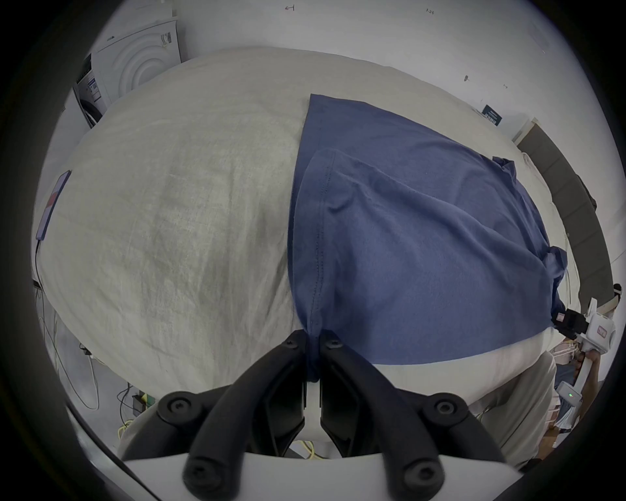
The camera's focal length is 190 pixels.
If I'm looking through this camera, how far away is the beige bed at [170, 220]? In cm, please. 12.6 centimetres
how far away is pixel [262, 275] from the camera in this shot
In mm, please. 124 millimetres
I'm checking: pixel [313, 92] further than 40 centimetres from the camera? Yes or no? no
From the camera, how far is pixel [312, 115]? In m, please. 0.197 metres
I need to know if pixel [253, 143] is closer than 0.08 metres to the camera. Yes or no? no
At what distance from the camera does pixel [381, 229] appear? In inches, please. 5.9 inches
